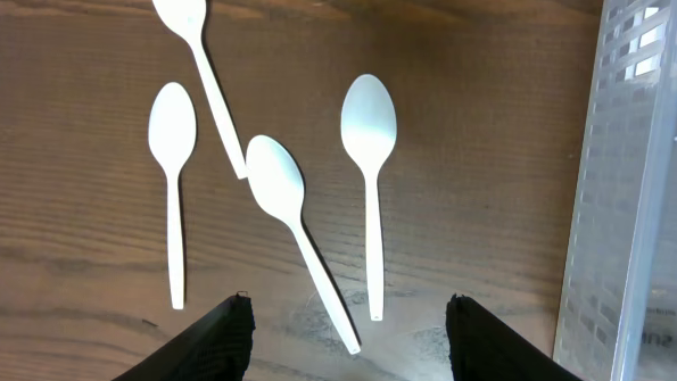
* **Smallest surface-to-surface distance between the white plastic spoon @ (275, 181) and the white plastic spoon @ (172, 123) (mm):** 40
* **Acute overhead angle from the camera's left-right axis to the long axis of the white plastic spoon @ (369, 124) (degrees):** 89
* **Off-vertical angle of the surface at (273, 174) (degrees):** 88
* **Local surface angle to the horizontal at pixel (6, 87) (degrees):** 0
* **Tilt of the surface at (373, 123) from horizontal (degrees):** 3
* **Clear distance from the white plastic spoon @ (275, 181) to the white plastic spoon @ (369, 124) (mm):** 14
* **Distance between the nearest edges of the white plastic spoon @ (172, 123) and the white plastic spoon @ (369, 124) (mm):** 107
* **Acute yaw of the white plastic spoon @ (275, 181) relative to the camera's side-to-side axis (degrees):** 63
